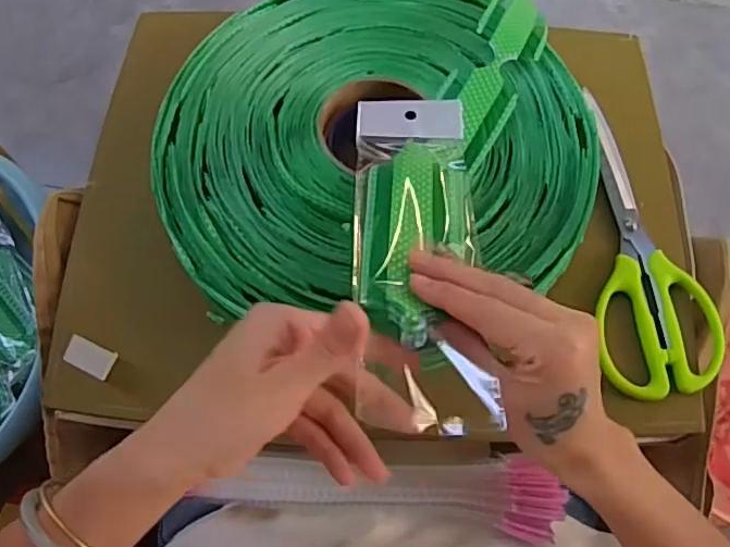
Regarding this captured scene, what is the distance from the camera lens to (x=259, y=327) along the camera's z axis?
0.974 feet

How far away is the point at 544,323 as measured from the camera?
0.296 m

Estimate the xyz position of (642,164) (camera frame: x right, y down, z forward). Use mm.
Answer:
(214, -82, 480)

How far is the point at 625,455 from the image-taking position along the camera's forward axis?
0.324m

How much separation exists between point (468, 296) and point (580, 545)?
0.738 feet

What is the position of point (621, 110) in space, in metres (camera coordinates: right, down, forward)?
(0.205, -0.129, 0.496)

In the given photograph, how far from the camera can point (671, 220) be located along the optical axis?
46.5 centimetres

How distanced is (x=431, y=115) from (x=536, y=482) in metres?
0.247

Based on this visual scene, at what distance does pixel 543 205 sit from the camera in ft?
1.369

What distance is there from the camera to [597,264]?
44.7 centimetres

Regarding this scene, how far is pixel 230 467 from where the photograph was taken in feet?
0.943

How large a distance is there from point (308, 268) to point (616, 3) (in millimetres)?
1057

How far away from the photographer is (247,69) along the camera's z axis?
17.71 inches

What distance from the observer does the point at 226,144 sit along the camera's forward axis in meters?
0.427

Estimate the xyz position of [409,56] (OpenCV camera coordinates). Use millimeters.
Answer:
(31, -153, 454)
